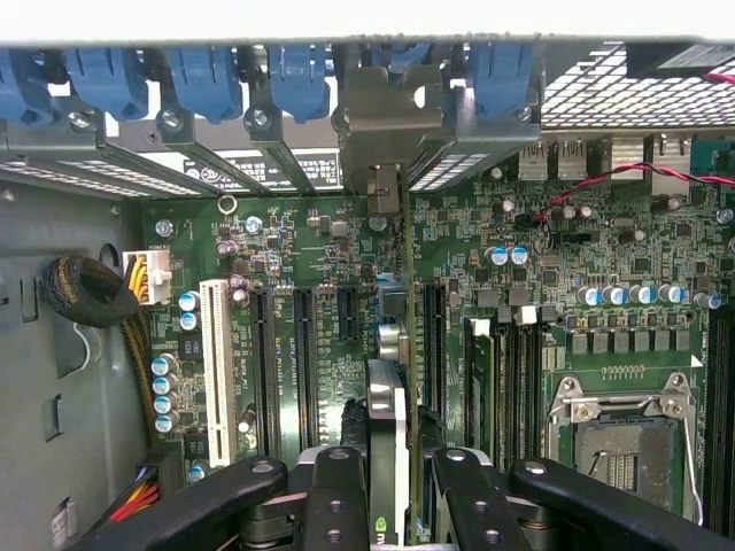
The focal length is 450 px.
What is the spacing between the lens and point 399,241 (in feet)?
0.71

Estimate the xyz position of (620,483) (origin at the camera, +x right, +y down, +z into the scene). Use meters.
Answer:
(0.129, 0.103, 0.227)

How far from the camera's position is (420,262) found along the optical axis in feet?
0.71

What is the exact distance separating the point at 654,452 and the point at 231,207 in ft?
0.79

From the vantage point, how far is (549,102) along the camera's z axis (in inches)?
5.73

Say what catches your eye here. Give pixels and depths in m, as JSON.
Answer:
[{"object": "gpu", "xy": [386, 403], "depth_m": 0.127}, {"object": "blue slot clips", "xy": [207, 82], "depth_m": 0.089}, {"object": "green motherboard", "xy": [552, 286], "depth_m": 0.219}, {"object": "empty processor socket", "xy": [620, 442], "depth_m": 0.225}]

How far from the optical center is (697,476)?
22.9cm

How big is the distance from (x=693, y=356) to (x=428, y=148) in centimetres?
19.6

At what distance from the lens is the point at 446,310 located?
21.7cm

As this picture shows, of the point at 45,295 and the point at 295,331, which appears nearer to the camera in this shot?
the point at 45,295

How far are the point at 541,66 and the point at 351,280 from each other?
0.13 metres

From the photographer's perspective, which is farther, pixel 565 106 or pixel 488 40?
pixel 565 106

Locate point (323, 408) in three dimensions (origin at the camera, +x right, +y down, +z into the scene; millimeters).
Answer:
(-21, 62, 220)

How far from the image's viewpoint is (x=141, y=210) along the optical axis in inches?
8.26

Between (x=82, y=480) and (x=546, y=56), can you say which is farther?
(x=82, y=480)

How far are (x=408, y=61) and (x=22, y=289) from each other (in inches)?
5.44

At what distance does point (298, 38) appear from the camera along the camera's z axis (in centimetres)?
6.4

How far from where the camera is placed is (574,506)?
8.9 cm
